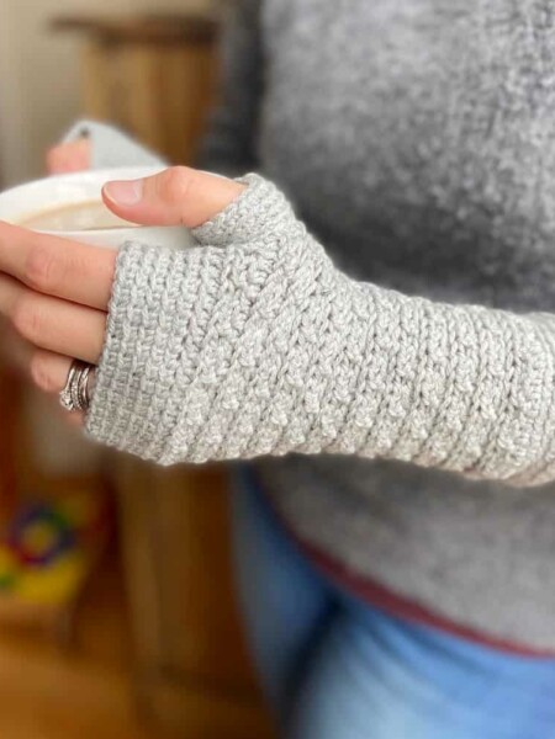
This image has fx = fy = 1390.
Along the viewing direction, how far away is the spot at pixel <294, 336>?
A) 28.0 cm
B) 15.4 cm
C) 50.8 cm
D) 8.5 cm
C
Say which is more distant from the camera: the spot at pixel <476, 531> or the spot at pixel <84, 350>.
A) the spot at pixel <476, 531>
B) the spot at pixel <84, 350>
A
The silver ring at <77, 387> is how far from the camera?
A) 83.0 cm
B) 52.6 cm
B
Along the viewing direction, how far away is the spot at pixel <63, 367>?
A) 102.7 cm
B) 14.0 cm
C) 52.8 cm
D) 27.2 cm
C
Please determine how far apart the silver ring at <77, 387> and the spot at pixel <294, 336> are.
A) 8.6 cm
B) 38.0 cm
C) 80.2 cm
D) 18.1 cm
A
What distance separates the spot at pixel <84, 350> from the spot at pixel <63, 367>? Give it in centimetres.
1.9 cm
